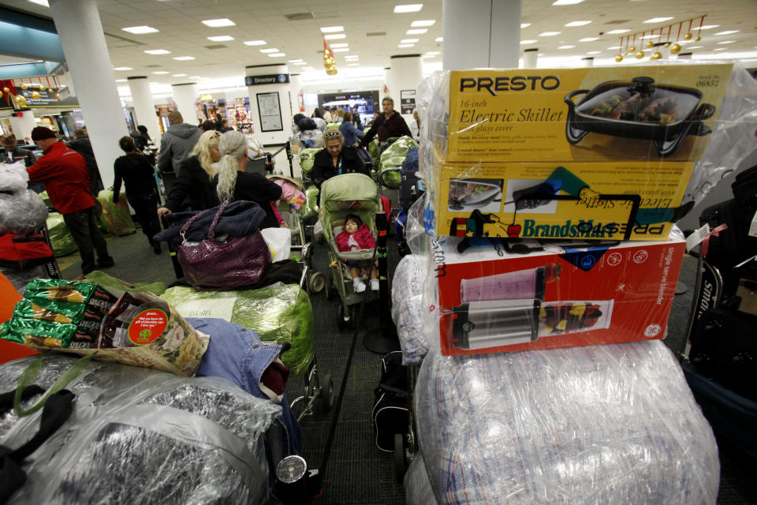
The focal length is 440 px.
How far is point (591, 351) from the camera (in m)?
0.925
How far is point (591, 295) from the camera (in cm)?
88.8
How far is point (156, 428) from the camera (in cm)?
67.7
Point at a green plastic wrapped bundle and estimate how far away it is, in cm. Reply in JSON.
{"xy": [258, 316], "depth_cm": 147.6}
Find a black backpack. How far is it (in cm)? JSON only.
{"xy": [391, 402], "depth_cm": 153.3}
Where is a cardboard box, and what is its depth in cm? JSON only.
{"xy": [580, 114], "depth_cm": 76.5}
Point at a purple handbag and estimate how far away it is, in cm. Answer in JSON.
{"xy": [223, 258], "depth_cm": 151.0}
